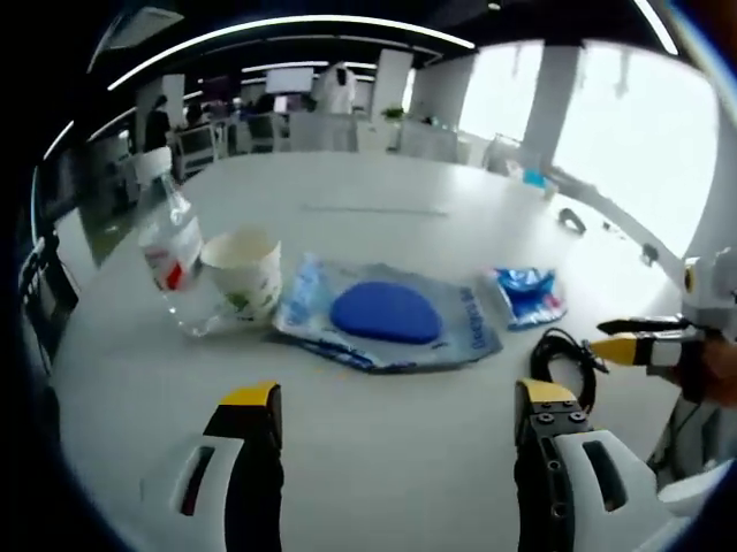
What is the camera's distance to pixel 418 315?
0.25m

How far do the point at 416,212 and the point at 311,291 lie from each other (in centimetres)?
31.4

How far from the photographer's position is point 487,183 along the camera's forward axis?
0.85 metres

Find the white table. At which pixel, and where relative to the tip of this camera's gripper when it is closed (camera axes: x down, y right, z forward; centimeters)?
(380, 190), offset (-26.9, -2.0, 43.2)

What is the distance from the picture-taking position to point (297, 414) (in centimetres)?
15.9

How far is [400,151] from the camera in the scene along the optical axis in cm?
139.7

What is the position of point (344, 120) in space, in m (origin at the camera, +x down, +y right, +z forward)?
(-1.032, -0.288, 1.294)

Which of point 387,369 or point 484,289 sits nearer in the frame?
point 387,369

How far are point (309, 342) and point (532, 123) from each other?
3266 mm

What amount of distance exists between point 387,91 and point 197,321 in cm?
548.8

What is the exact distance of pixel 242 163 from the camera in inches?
26.97

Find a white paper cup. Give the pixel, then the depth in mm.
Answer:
(242, 270), 162 mm

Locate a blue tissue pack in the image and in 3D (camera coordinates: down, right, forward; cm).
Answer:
[526,293], at (1.6, 18.5, 29.4)

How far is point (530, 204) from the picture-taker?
30.12 inches

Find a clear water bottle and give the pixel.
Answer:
(169, 236)

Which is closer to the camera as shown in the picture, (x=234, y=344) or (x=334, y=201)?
(x=234, y=344)

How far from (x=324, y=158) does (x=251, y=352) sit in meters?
0.79

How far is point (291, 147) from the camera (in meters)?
1.23

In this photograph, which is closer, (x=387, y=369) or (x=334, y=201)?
(x=387, y=369)

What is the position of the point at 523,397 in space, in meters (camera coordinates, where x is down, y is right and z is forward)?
(0.052, 0.060, 0.090)

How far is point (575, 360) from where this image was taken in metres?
0.23
